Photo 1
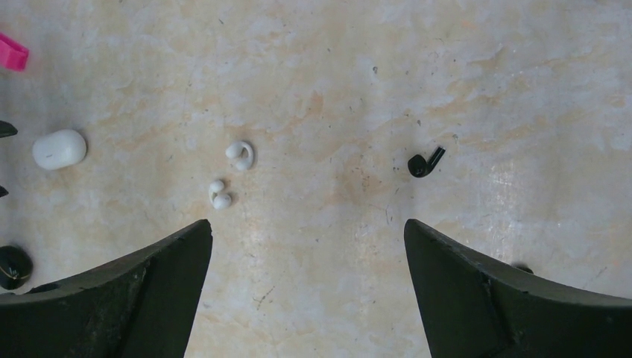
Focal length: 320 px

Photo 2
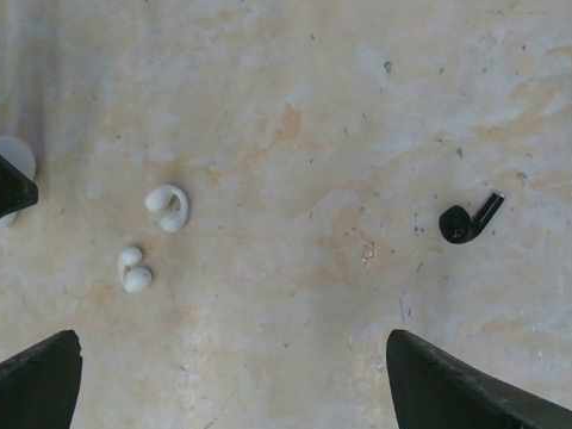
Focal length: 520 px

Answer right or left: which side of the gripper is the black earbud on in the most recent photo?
right
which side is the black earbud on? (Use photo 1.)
right
